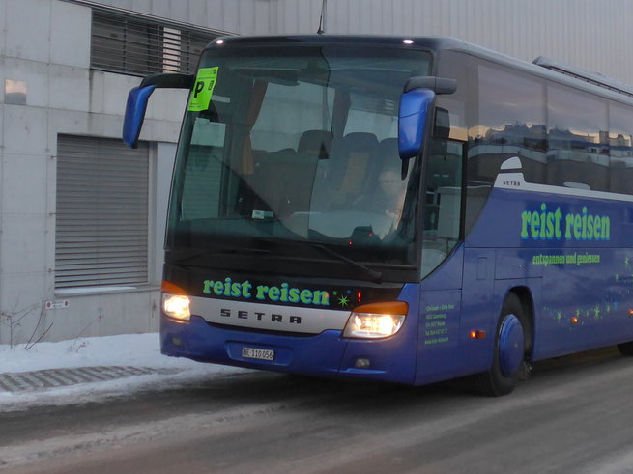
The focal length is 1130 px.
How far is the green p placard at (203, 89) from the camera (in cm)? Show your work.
Edges: (209, 67), (196, 112)
Actual size ≈ 40.3 cm
Size in pixels = √((209 − 196)² + (112 − 67)²) = 47 px
Distance from the camera = focal length × actual size / size in pixels = 1130 × 40.3 / 47 = 968.9 cm
